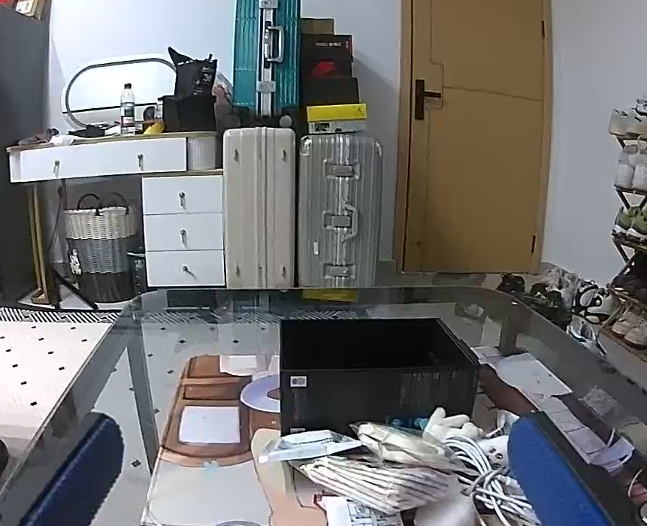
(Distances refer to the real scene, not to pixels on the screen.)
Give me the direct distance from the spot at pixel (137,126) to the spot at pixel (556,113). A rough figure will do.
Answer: 2.21 m
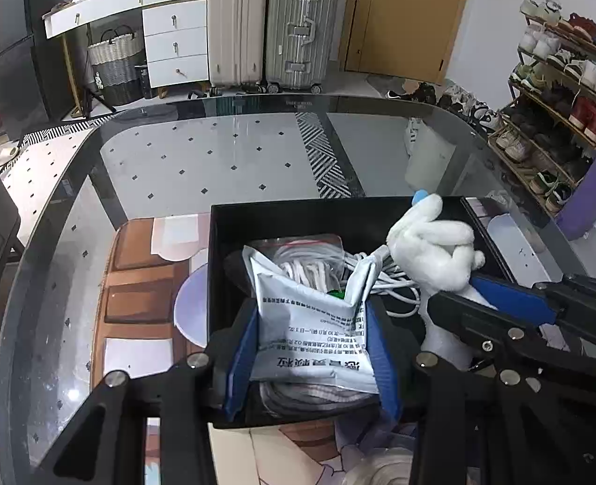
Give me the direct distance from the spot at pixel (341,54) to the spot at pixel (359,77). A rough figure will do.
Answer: 0.22 m
